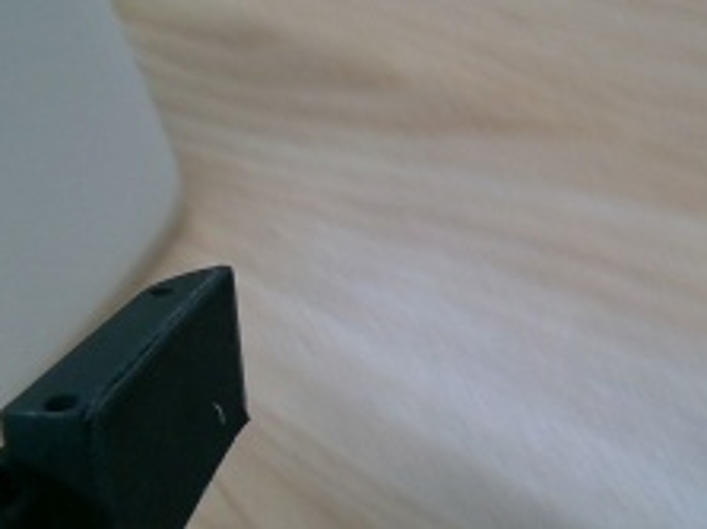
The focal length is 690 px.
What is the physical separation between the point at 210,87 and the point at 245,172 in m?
0.04

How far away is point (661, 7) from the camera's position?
0.22 meters

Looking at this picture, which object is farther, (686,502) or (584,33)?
(584,33)

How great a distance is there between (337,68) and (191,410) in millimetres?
163

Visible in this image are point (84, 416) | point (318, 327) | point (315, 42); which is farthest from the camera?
point (315, 42)

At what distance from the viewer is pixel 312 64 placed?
22.7cm

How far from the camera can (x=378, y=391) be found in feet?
0.51

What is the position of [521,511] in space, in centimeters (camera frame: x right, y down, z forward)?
(3.4, 4.9, 13.4)

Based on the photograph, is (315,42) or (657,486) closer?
(657,486)

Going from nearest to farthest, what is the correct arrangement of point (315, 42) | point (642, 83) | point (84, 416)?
point (84, 416)
point (642, 83)
point (315, 42)

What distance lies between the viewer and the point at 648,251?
16.5 centimetres

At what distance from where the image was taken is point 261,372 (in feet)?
0.54

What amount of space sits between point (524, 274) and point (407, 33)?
10.6 centimetres

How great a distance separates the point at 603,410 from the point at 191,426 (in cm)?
9.4

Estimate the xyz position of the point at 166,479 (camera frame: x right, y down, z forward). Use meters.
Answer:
(-0.020, 0.023, 0.078)

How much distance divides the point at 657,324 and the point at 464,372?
0.153 ft

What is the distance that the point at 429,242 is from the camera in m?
0.18

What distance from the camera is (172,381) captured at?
79 millimetres

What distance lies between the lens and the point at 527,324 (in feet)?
0.52

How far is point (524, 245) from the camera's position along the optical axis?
17.2 centimetres

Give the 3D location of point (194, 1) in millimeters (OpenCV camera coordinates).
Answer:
(-56, -96, 259)

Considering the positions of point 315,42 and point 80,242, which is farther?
point 315,42

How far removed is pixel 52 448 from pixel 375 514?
8.7cm
